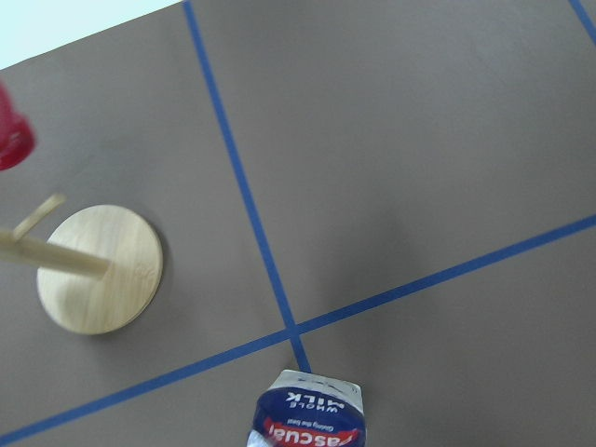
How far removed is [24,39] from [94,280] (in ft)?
1.037

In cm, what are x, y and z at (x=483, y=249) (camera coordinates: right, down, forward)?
(17.8, 2.2, 41.6)

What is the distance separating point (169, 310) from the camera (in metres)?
0.431

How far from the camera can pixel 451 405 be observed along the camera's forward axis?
0.389 meters

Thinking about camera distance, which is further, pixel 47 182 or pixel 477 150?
pixel 47 182

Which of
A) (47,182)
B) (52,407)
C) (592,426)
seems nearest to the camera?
(592,426)

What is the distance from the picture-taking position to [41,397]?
0.423m

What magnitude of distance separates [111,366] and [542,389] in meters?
0.403

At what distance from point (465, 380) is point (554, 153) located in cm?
23.9

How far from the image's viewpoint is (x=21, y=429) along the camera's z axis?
418 millimetres

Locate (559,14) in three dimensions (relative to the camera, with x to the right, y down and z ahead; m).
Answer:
(0.279, -0.227, 0.461)

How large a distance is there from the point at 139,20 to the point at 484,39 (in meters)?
0.391

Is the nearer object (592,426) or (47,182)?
(592,426)

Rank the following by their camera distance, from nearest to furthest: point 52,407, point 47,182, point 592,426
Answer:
point 592,426 < point 52,407 < point 47,182

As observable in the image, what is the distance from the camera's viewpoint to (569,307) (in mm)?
398

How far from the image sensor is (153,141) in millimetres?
472

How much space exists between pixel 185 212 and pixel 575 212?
0.386m

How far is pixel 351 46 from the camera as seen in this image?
476mm

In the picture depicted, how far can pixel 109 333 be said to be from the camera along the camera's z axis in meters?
0.431

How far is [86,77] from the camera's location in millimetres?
497

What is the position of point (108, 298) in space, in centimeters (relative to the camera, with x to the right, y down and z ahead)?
(-18.7, 7.1, 42.6)

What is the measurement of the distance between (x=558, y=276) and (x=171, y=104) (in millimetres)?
431

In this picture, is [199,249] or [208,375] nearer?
[208,375]
